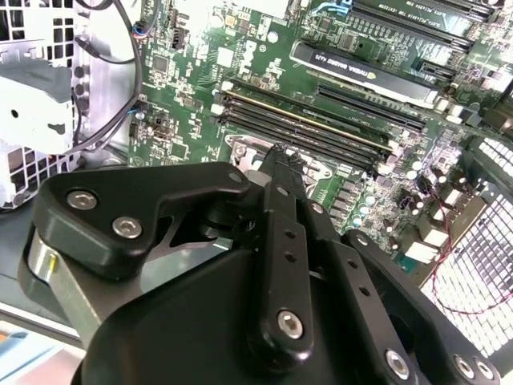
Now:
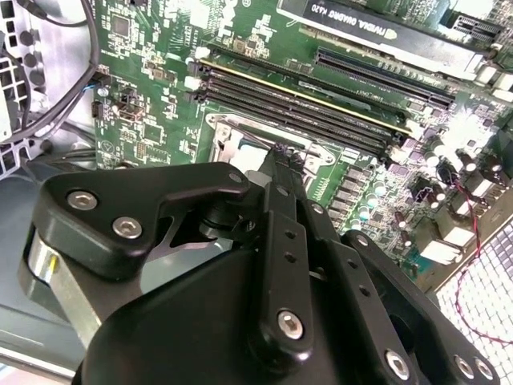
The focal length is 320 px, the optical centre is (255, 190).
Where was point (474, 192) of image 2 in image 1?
[446, 200]
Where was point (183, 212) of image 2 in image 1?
on the gripper
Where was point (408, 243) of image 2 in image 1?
[395, 246]
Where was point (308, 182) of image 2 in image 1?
[309, 193]
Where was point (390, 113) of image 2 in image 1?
[376, 135]
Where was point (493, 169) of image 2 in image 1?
[460, 181]
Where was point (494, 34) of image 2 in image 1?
[450, 76]
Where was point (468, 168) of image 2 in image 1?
[440, 180]
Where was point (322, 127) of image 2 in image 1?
[321, 146]
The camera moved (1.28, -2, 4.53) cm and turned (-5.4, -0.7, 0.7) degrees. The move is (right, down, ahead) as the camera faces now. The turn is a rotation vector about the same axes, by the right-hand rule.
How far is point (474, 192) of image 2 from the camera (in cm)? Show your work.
Match in image 1: (446, 200)
Lens distortion: small
Without the rotation = (446, 200) rotated by (5.4, 0.7, -0.7) degrees = (452, 167)
Shift in y = 167 − 192 = -25 px
Pixels from centre = 167 − 190 = -23 px
Depth = (focal length × move down − pixels from centre × move ahead) / shift = (320 × (-2) − (-23) × 4.53) / (-25) = (-640 − (-104.19)) / (-25) = -535.81 / (-25) = 21.4 cm
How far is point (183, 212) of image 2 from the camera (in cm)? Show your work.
Match in image 1: it moves with the camera, so can't triangulate
Estimated depth ≈ 9.7 cm
